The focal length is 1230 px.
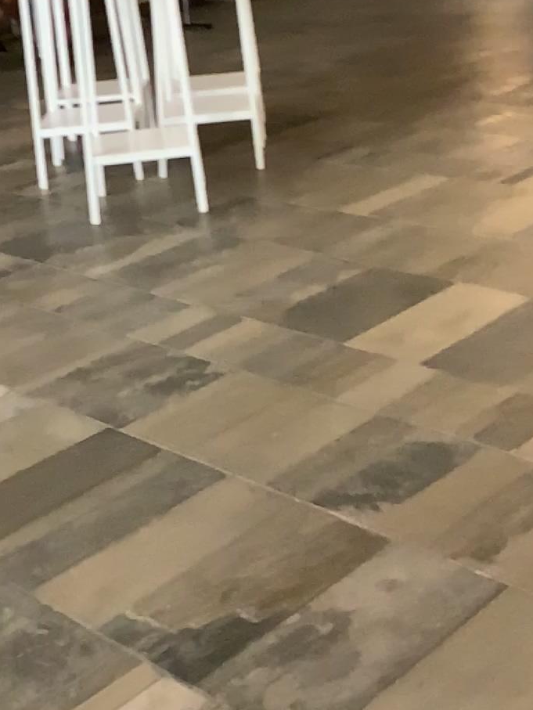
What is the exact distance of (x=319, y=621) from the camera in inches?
97.3

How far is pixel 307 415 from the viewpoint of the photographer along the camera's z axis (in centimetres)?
330

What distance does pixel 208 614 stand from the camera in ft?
8.27

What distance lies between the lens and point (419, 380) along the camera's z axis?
3432mm

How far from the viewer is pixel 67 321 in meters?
4.07

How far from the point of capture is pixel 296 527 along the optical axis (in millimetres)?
2800

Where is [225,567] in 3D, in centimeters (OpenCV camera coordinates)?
(-9, 44, 267)

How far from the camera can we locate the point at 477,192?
4.90 metres

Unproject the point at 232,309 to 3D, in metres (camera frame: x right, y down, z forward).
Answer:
(-0.11, -0.15, 4.04)

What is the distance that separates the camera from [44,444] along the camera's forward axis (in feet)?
10.8

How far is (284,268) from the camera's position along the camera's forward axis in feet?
14.3
